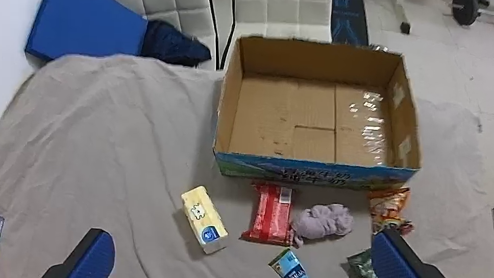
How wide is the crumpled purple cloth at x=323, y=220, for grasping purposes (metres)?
Approx. 0.054 m.
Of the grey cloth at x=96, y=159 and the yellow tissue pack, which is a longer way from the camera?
The grey cloth.
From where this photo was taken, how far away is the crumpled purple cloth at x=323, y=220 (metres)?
Approx. 0.463 m.
